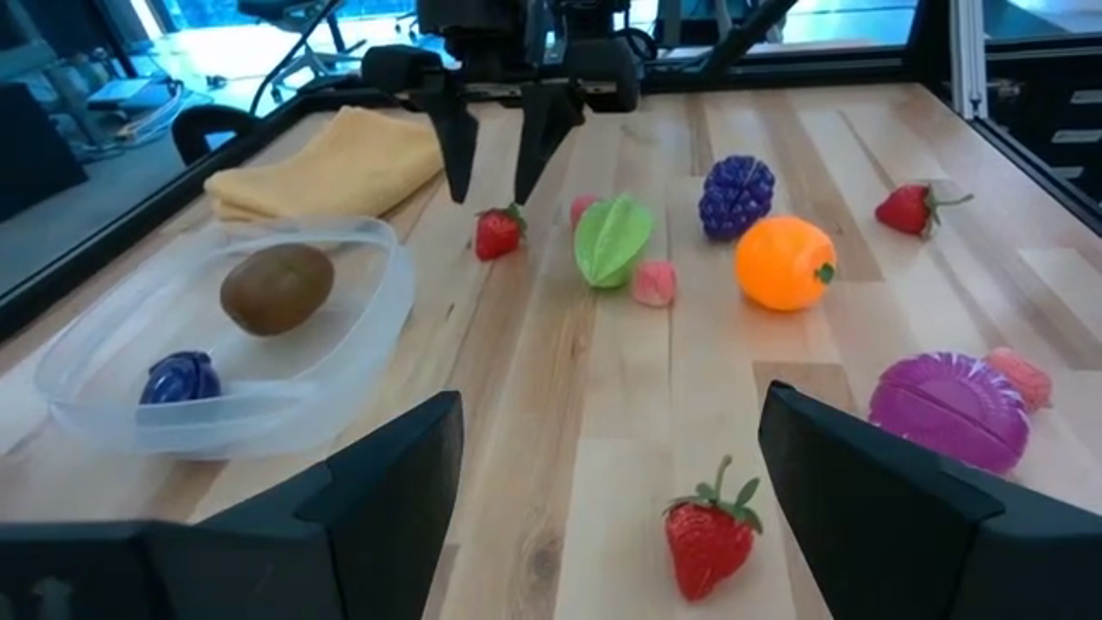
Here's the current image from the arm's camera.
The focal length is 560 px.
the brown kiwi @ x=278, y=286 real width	6cm
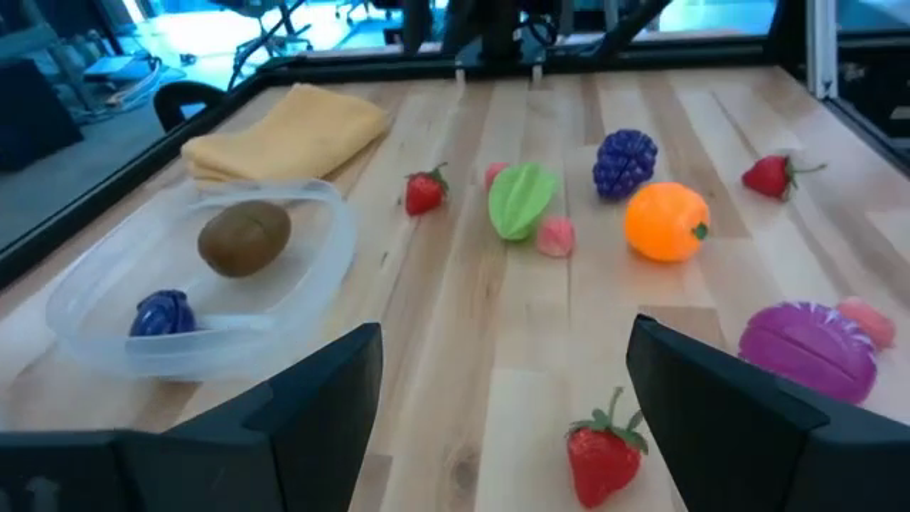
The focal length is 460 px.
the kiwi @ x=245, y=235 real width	7cm
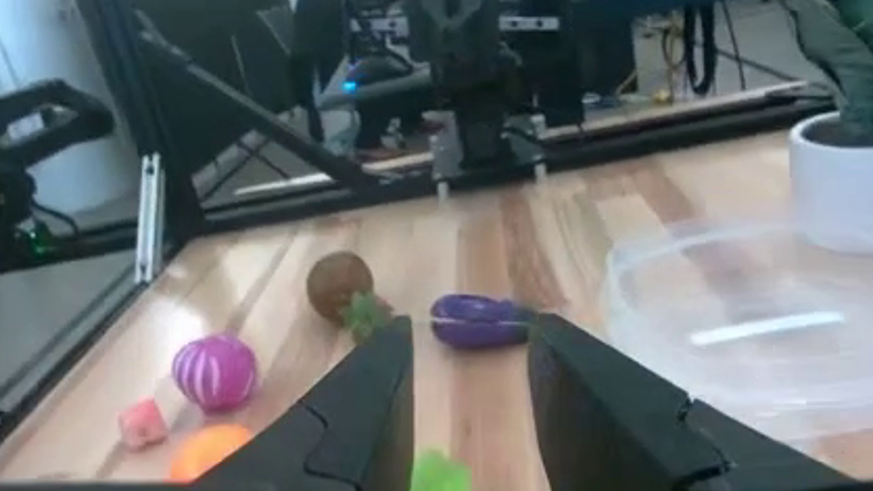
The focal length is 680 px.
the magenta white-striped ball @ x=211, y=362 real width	5cm
